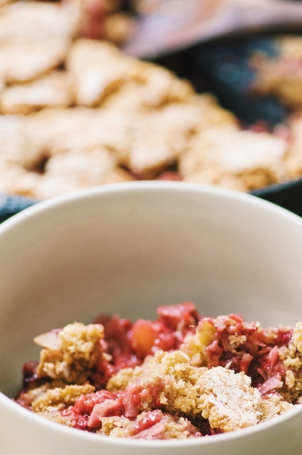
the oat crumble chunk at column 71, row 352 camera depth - 11.3 inches
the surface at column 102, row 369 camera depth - 11.5 inches
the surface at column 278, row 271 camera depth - 12.1 inches
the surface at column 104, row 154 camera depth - 16.4 inches
